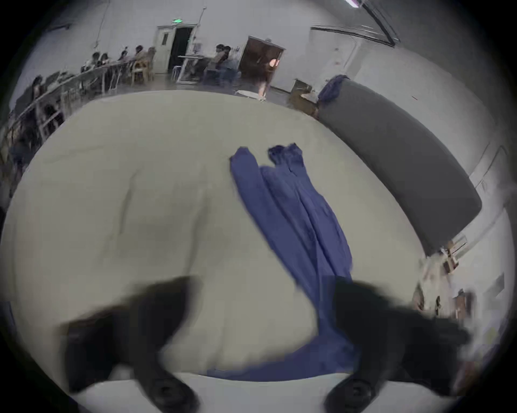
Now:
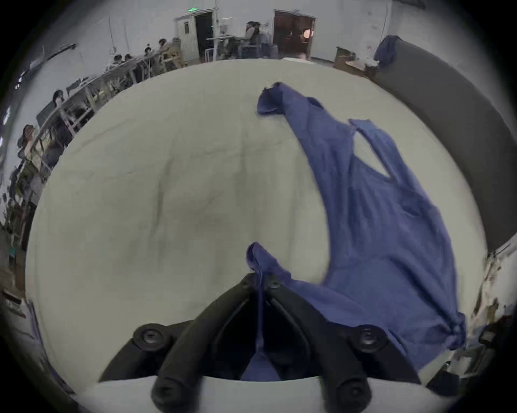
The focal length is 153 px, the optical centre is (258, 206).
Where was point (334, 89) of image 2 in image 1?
[266, 132]
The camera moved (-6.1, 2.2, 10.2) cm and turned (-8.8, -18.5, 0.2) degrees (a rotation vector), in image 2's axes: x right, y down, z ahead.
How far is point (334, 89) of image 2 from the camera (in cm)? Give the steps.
Same point in image 1: (266, 132)
Lens distortion: too large to triangulate
Depth by eye: about 40.1 cm
